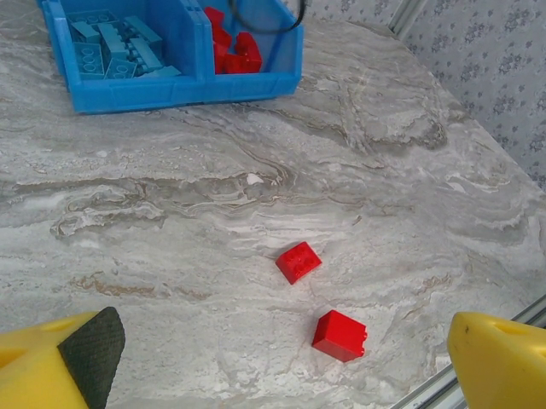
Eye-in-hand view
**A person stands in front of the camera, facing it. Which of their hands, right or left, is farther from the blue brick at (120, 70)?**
Left

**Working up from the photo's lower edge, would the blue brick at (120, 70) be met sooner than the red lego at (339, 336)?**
No

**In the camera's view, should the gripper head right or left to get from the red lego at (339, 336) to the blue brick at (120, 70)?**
Left

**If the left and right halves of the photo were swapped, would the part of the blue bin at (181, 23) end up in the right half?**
Yes

